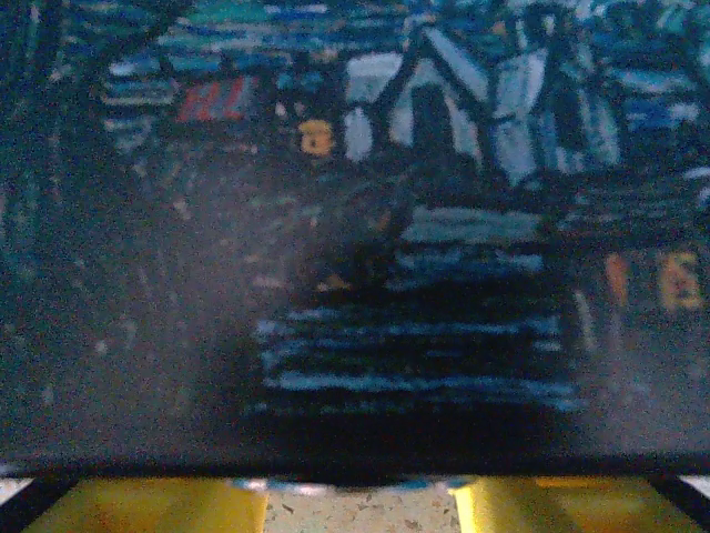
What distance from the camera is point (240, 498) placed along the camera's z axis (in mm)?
70

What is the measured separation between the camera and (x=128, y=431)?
42mm

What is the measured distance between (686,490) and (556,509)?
0.02 meters

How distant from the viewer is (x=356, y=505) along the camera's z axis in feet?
0.35

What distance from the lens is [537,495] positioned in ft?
0.19

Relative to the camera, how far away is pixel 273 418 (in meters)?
0.04

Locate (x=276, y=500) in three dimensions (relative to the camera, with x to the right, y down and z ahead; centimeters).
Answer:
(-2.0, 5.9, 10.9)

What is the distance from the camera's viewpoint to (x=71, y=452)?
0.04 m

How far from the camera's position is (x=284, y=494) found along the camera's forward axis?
4.29 inches

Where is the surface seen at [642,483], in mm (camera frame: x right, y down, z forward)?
(40, 30, 59)

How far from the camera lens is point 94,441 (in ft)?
0.14

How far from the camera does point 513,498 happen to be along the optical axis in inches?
2.30

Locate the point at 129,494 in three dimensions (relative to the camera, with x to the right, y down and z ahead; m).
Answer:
(-0.031, 0.031, 0.058)
